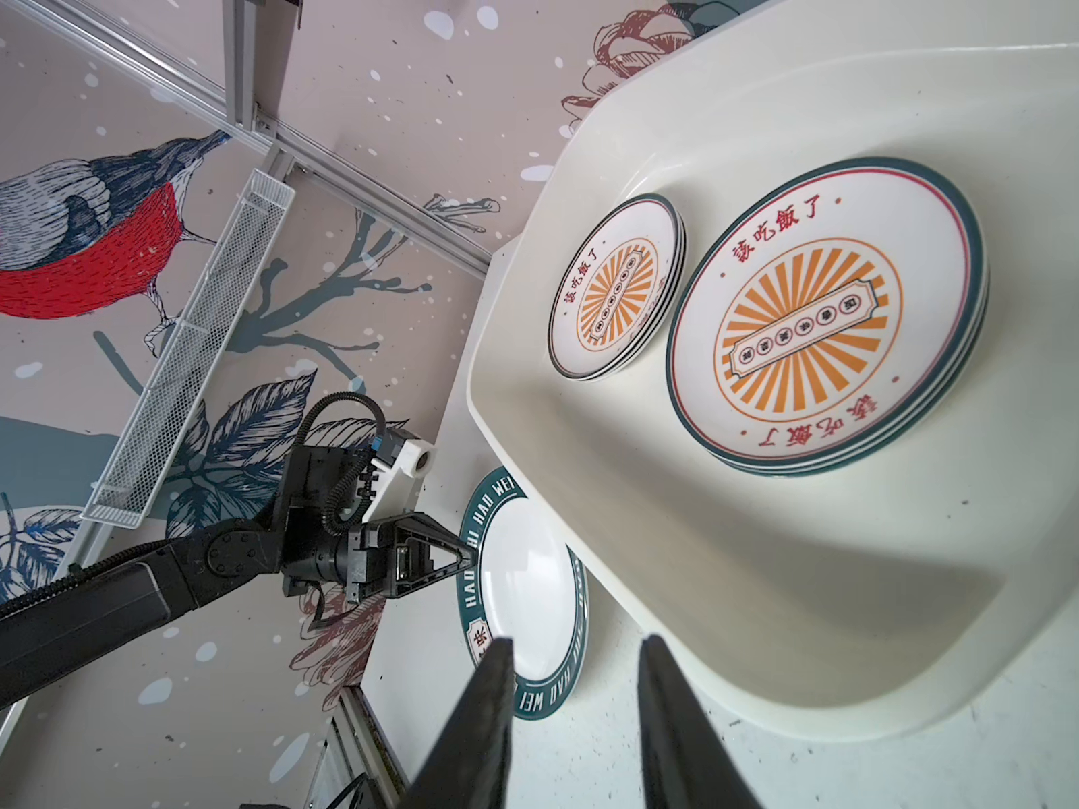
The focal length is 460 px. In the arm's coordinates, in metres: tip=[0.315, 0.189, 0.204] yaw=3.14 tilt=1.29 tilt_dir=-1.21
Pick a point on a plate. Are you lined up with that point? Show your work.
Plate: at (827, 324)
Spot straight below the gripper: (809, 692)
Error right in the image ≈ 0.036 m
Error up in the image ≈ 0.169 m
Image right, in the arm's axes = (cos(yaw), sin(yaw)) = (cos(3.14), sin(3.14)) = (-1.000, 0.002)
Image up, in the arm's axes = (-sin(yaw), cos(yaw)) = (-0.002, -1.000)
Move = error right * image right + error up * image up = 0.036 * (-1.000, 0.002) + 0.169 * (-0.002, -1.000) = (-0.036, -0.169) m
New position = tip + move = (0.315, 0.189) + (-0.036, -0.169) = (0.279, 0.020) m
Distance to move = sqrt((-0.036)^2 + (-0.169)^2) = 0.173 m
Lined up (within 0.02 m)? 0.173 >= 0.02, so no
